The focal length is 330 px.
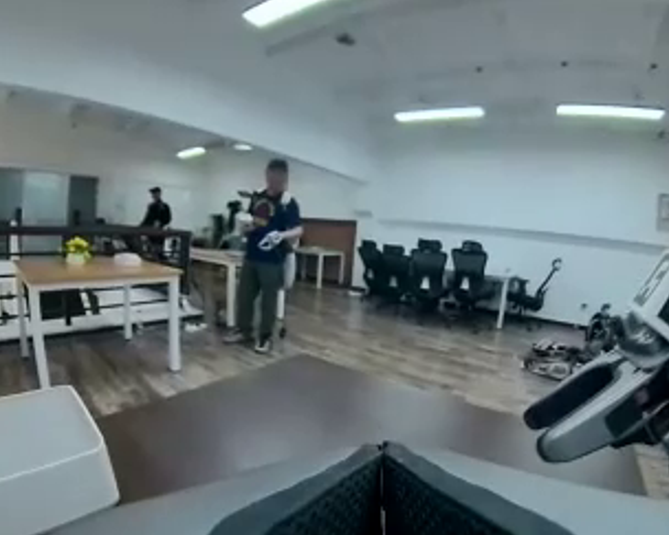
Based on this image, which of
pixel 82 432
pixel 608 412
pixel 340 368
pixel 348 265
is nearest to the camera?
pixel 608 412

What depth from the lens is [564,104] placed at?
308.6cm

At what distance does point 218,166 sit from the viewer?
6.150 meters

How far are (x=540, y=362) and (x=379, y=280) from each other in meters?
2.838

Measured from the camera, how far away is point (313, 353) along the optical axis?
2979mm

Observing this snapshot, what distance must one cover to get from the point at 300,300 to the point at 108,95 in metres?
3.651

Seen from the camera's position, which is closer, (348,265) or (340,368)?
(340,368)

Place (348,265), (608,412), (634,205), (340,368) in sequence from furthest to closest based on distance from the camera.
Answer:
(348,265), (634,205), (340,368), (608,412)

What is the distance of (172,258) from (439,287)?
133.76 inches

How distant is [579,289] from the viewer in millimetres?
4182

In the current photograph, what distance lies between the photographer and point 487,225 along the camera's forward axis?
491.7cm

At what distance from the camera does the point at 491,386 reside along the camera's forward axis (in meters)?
2.392

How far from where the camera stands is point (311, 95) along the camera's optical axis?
15.527 feet

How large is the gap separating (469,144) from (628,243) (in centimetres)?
288.7

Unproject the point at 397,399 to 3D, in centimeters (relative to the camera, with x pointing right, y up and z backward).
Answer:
(12.2, -26.5, -62.9)

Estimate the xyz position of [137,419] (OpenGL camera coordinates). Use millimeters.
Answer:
(-332, -247, -492)

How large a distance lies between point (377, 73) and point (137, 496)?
4950 millimetres

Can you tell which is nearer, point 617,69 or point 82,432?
point 82,432

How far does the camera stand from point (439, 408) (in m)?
0.595

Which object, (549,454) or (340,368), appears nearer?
(549,454)

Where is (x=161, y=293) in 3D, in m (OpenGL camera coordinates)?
(-2.256, -0.329, -4.163)

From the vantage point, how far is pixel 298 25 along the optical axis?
134.55 inches

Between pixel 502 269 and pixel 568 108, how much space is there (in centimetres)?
258.2
